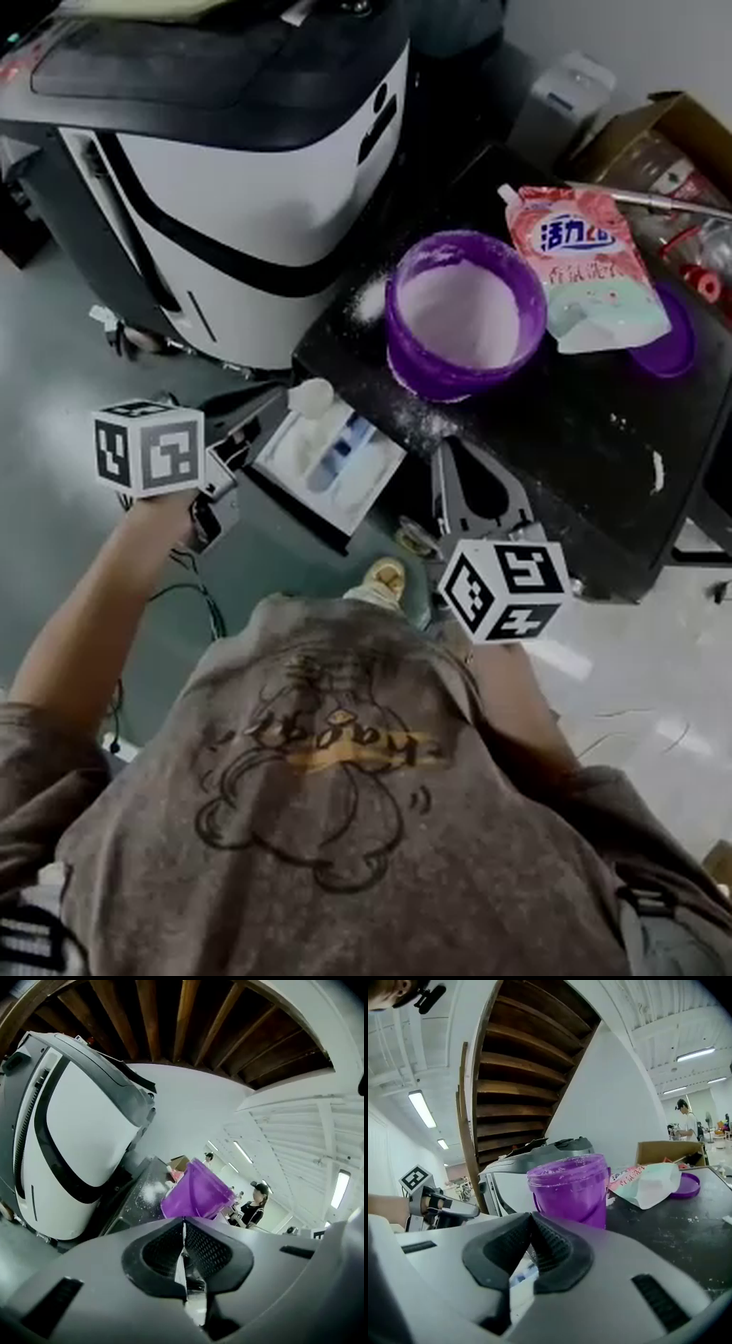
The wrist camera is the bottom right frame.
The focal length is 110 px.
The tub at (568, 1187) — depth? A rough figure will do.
Depth: 16 centimetres.
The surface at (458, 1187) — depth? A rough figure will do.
Depth: 321 centimetres.
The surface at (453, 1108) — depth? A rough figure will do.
Depth: 150 centimetres.
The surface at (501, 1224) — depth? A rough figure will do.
Depth: 7 centimetres.
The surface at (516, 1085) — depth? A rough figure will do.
Depth: 105 centimetres.
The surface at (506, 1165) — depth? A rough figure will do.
Depth: 55 centimetres.
